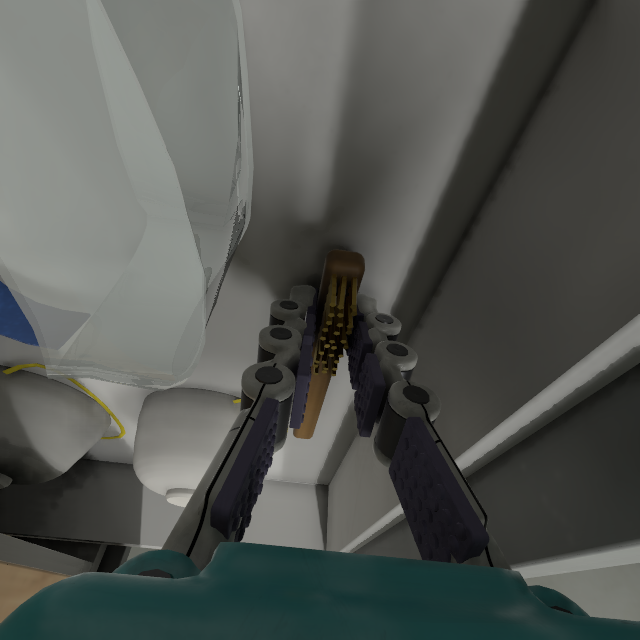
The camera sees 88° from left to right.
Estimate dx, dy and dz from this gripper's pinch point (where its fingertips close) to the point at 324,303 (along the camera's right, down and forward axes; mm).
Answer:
(-3, -11, -9)

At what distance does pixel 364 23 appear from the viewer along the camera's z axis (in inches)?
3.58

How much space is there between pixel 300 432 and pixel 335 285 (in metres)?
0.158

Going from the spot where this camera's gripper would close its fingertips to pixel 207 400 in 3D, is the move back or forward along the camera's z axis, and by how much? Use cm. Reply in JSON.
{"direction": "forward", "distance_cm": 9.0}

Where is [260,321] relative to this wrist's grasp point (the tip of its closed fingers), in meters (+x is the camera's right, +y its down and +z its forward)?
(-0.039, -0.003, 0.036)

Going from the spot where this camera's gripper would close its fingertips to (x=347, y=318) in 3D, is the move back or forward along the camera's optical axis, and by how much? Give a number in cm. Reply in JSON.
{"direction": "back", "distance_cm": 2.0}

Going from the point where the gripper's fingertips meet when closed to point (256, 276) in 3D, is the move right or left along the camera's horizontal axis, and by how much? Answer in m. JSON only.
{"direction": "left", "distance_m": 0.036}

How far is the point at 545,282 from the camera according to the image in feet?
0.290

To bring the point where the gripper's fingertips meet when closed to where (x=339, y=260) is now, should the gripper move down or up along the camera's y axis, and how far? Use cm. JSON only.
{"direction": "up", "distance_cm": 2.6}

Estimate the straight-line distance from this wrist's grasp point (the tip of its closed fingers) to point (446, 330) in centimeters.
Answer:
5.0

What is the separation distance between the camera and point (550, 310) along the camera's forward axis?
85 mm

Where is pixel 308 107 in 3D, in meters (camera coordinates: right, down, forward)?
(-0.004, -0.069, 0.107)

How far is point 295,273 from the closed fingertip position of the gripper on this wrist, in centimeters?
3.2

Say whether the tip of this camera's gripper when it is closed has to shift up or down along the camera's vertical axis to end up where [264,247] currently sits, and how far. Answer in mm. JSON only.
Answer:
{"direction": "up", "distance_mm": 36}

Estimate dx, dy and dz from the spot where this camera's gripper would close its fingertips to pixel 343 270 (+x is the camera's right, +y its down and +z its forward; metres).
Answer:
(0.004, -0.023, -0.023)

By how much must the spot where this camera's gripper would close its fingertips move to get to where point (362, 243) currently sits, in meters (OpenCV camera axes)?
(0.013, -0.037, -0.006)

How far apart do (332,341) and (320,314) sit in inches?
0.66

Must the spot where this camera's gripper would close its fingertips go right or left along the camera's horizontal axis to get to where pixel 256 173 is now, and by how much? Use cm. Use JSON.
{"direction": "left", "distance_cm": 2.9}

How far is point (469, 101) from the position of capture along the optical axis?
0.103 m
